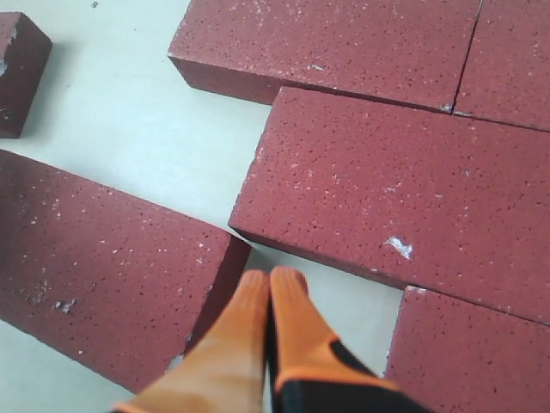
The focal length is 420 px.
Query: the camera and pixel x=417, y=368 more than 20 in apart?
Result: No.
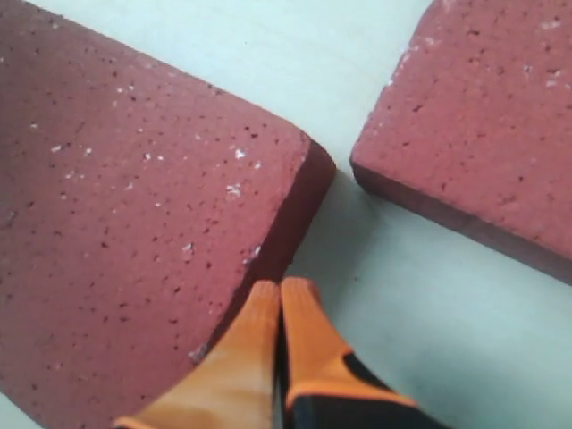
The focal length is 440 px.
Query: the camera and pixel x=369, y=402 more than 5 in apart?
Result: No.
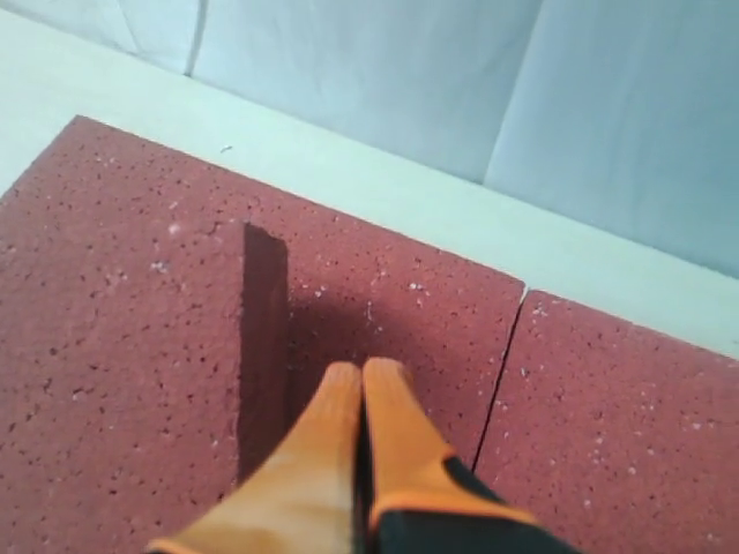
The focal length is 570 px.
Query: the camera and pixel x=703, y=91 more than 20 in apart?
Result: No.
